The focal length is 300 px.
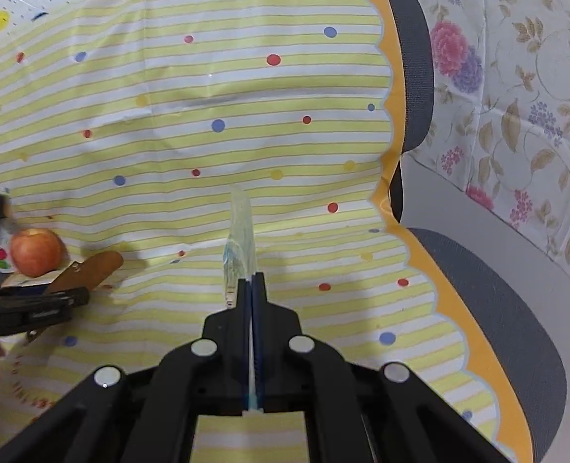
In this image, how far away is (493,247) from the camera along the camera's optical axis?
1.597ft

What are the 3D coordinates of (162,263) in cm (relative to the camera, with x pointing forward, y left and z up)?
(35.0, 14.8, -4.1)

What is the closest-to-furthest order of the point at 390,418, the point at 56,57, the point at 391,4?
the point at 390,418
the point at 56,57
the point at 391,4

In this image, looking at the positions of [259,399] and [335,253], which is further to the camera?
[335,253]

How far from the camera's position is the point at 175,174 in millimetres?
332

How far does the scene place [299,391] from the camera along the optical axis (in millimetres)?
69

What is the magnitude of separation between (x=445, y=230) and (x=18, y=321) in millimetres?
724

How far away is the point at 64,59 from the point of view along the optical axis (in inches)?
9.40

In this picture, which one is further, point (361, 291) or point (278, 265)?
point (278, 265)

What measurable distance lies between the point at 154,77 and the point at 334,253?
0.926 feet

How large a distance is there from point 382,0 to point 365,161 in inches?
8.32

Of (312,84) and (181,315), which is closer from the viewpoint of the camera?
(181,315)

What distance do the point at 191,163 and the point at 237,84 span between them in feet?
0.339

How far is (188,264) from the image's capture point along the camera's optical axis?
338mm

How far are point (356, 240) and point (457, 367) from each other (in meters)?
0.201

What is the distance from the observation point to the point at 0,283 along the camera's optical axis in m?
0.302

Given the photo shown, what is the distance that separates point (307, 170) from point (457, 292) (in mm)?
221

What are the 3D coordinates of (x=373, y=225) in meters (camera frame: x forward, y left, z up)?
(0.392, -0.117, 0.007)

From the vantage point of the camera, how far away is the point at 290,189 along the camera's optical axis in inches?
14.85

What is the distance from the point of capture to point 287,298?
293mm

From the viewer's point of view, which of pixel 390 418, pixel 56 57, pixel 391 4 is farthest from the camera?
pixel 391 4

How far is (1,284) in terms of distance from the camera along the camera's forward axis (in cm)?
30.0

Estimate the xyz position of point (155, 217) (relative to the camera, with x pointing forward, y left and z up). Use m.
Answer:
(0.357, 0.161, 0.016)
